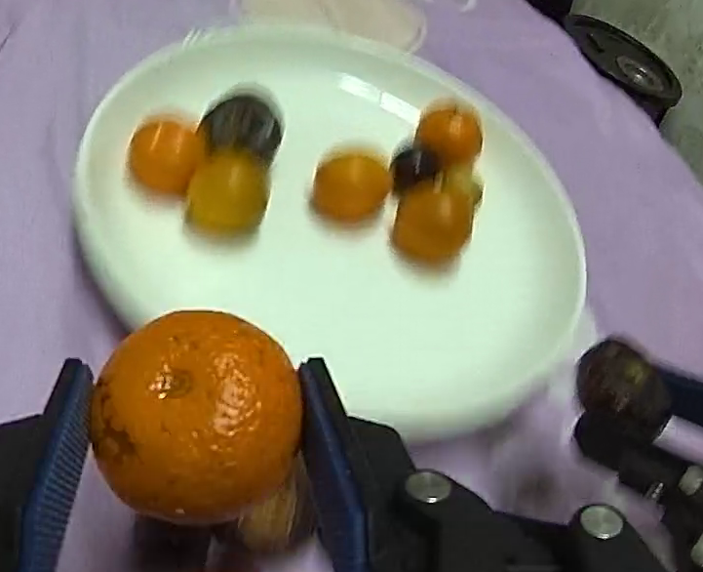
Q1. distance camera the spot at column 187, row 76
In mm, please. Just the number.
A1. 308

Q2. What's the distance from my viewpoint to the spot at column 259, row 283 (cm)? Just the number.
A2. 26.3

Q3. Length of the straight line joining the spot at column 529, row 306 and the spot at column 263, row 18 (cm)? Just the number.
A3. 28.9

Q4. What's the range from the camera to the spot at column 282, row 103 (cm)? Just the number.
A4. 33.9

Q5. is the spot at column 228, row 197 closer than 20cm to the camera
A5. No.

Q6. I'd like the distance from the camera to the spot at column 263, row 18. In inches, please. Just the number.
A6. 16.4

